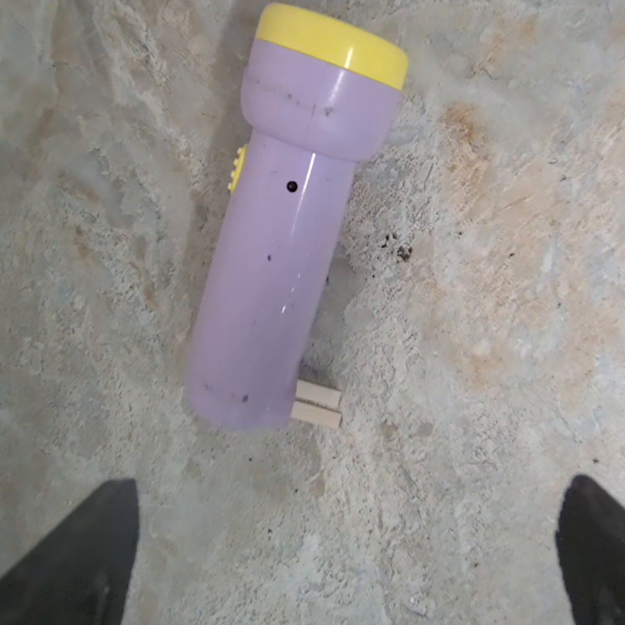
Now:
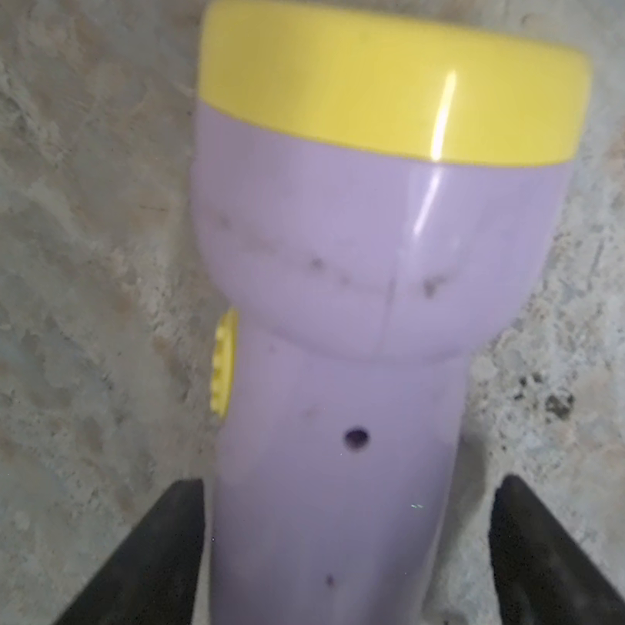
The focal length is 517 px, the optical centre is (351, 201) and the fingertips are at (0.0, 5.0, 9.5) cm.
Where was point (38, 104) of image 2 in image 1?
[159, 50]
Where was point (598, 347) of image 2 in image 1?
[426, 221]
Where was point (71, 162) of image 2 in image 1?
[169, 84]
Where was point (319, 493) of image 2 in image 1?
[271, 210]
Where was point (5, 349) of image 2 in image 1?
[100, 186]
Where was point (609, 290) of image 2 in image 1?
[434, 190]
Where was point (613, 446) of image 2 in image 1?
[429, 279]
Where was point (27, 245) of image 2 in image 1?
[131, 126]
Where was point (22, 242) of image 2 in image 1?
[129, 124]
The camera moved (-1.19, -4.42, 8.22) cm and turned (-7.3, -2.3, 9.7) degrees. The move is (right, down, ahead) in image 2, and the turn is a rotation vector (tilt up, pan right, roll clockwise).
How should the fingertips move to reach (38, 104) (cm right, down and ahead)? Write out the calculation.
Match in image 1: (159, 50)
Lens distortion: small
With the camera's turn undone = (159, 50) rotated by (7.3, 2.3, -9.7) degrees = (146, 13)
Disparity in x = 146 - 38 = 108 px
Pixels from centre = 146 - 351 = -205 px
Depth = (focal length * move right - pixels from centre * move ahead) / disparity = (517 * (-1.19) - (-205) * 8.22) / 108 = (-615.23 - (-1685.1)) / 108 = 1069.87 / 108 = 9.9 cm
Right of the camera = (x - centre x) * depth / focal length = (38 - 351) * 9.9 / 517 = -6.0 cm
Down from the camera = (y - centre y) * depth / focal length = (104 - 201) * 9.9 / 517 = -1.9 cm
Offset = (right, down, depth) - fingertips = (-6.0, -1.9, 9.9) - (0.0, 5.0, 9.5) = (-6.0, -6.9, 0.4) cm
Between the fingers? no
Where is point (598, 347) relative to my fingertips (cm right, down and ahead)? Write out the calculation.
Match in image 1: (426, 221)
Lens distortion: small
With the camera's turn undone = (426, 221) rotated by (7.3, 2.3, -9.7) degrees = (444, 140)
Disparity in y = 140 - 347 = -207 px
Pixels from centre = 140 - 201 = -61 px
Depth = (focal length * move down - pixels from centre * move ahead) / disparity = (517 * (-4.42) - (-61) * 8.22) / (-207) = (-2285.14 - (-501.42)) / (-207) = -1783.72 / (-207) = 8.6 cm
Right of the camera: about 4.2 cm
Down from the camera: about 2.3 cm
Offset = (right, down, depth) - fingertips = (4.2, 2.3, 8.6) - (0.0, 5.0, 9.5) = (4.2, -2.7, -0.9) cm
Between the fingers? no
